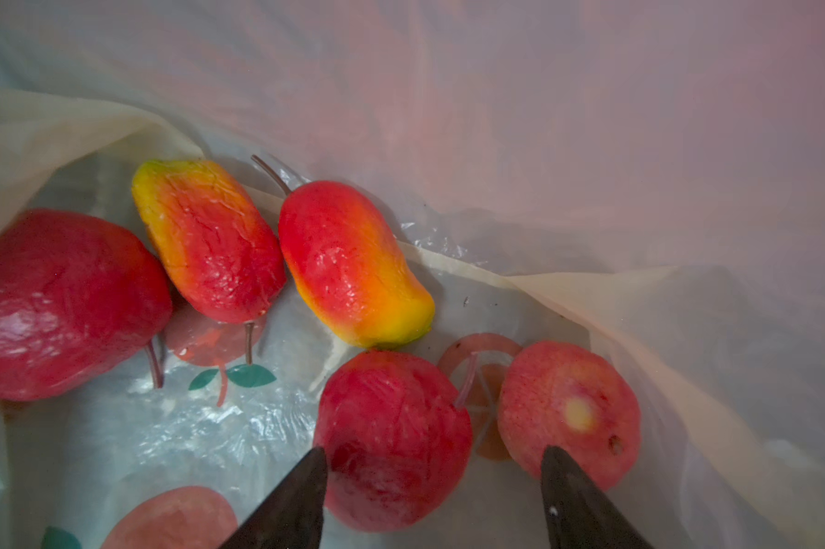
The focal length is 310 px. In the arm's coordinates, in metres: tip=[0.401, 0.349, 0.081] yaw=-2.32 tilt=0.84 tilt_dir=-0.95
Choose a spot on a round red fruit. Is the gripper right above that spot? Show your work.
Round red fruit: pixel (393, 431)
Where the gripper would land: (429, 455)
Error right in the picture ~ -0.012 m
Error up in the picture ~ 0.008 m
Picture right, in the arm's axes = (cos(yaw), sin(yaw)) = (cos(-2.32), sin(-2.32)) = (-0.681, -0.732)
Picture up, in the arm's axes = (-sin(yaw), cos(yaw)) = (0.732, -0.681)
Move = error right * picture right + error up * picture up = -0.012 * (-0.681, -0.732) + 0.008 * (0.732, -0.681) = (0.014, 0.003) m
Goal = tip + move = (0.401, 0.349) + (0.014, 0.003) = (0.415, 0.352) m
Length of the move = sqrt(0.014**2 + 0.003**2) = 0.014 m
Lined up (within 0.02 m)? 0.014 < 0.02, so yes
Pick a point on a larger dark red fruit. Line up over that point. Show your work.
Larger dark red fruit: pixel (77, 305)
Where the gripper would land: (429, 455)
Error right in the picture ~ -0.118 m
Error up in the picture ~ 0.043 m
Picture right, in the arm's axes = (cos(yaw), sin(yaw)) = (cos(-2.32), sin(-2.32)) = (-0.681, -0.732)
Picture up, in the arm's axes = (-sin(yaw), cos(yaw)) = (0.732, -0.681)
Move = error right * picture right + error up * picture up = -0.118 * (-0.681, -0.732) + 0.043 * (0.732, -0.681) = (0.112, 0.057) m
Goal = tip + move = (0.401, 0.349) + (0.112, 0.057) = (0.513, 0.406) m
Length of the move = sqrt(0.112**2 + 0.057**2) = 0.126 m
Lined up to begin with (within 0.02 m)? 0.126 >= 0.02, so no
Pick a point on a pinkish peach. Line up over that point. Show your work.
Pinkish peach: pixel (569, 406)
Where the gripper would land: (429, 455)
Error right in the picture ~ 0.059 m
Error up in the picture ~ 0.015 m
Picture right, in the arm's axes = (cos(yaw), sin(yaw)) = (cos(-2.32), sin(-2.32)) = (-0.681, -0.732)
Picture up, in the arm's axes = (-sin(yaw), cos(yaw)) = (0.732, -0.681)
Move = error right * picture right + error up * picture up = 0.059 * (-0.681, -0.732) + 0.015 * (0.732, -0.681) = (-0.029, -0.053) m
Goal = tip + move = (0.401, 0.349) + (-0.029, -0.053) = (0.372, 0.296) m
Length of the move = sqrt((-0.029)**2 + (-0.053)**2) = 0.060 m
Lined up to begin with (within 0.02 m)? 0.060 >= 0.02, so no
